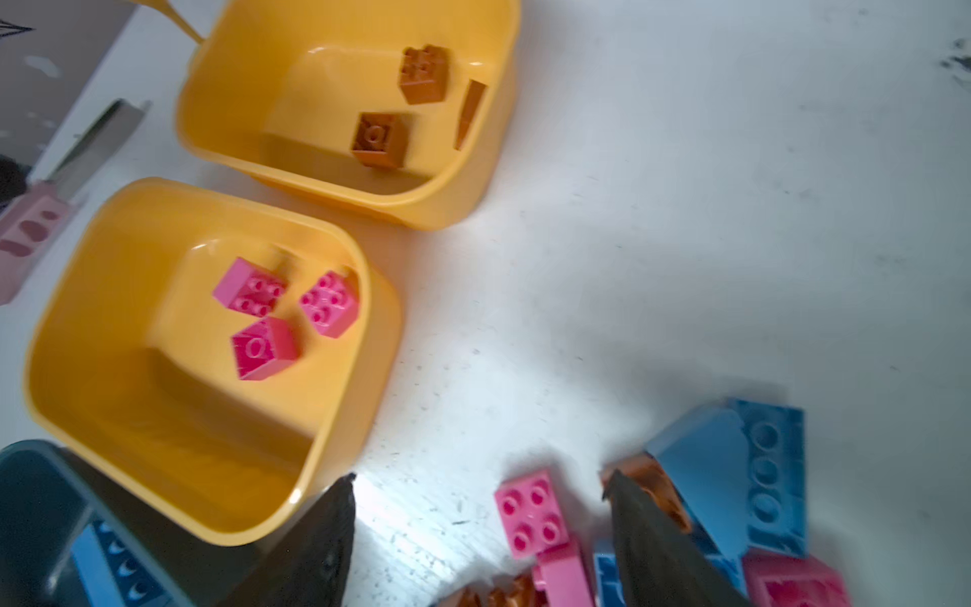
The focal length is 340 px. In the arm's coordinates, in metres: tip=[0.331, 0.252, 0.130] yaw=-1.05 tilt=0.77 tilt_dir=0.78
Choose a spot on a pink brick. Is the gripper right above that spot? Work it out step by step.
Pink brick: at (530, 512)
Where the gripper would land: (531, 446)
Offset right in the image ~ 0.001 m
Offset up in the image ~ -0.028 m
Image right, in the arm's axes = (cos(yaw), sin(yaw)) = (cos(-1.05), sin(-1.05)) = (0.498, -0.867)
Image up, in the arm's axes = (-sin(yaw), cos(yaw)) = (0.867, 0.498)
Move = offset right * image right + offset up * image up = 0.001 * (0.498, -0.867) + (-0.028) * (0.867, 0.498) = (-0.024, -0.015) m
New position = tip + move = (0.331, 0.252) + (-0.024, -0.015) = (0.307, 0.237) m
Distance to move = sqrt((-0.024)**2 + (-0.015)**2) = 0.028 m
Lined up (within 0.02 m)? 0.028 >= 0.02, so no
